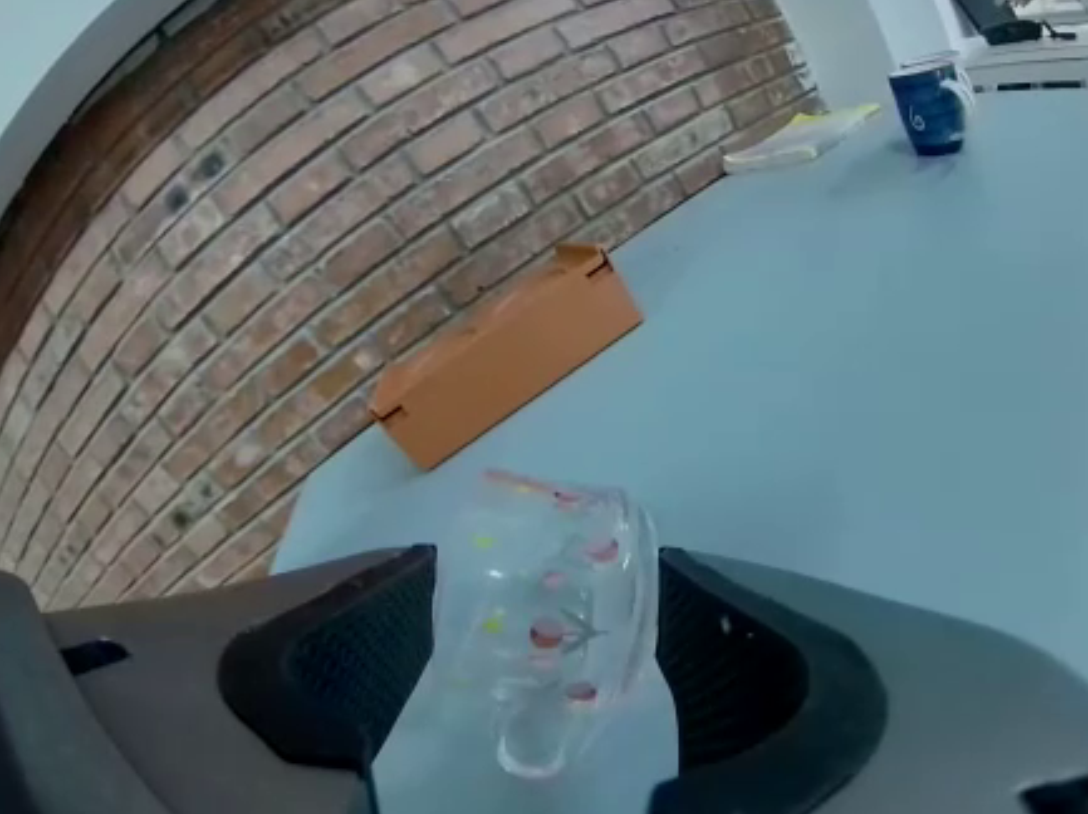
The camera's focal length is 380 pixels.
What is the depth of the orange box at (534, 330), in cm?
32.2
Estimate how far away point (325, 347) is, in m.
0.505
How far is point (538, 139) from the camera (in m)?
0.505
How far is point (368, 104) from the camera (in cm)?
43.1
